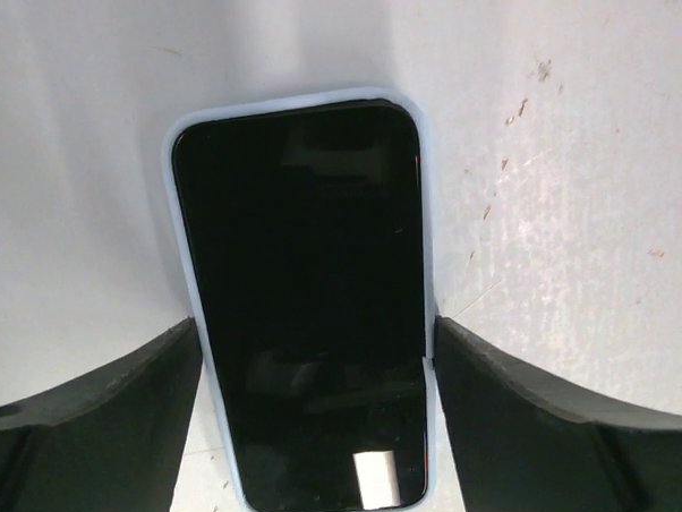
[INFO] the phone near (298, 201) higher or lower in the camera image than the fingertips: higher
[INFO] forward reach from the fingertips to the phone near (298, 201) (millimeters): 19
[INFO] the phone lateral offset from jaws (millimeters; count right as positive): -5
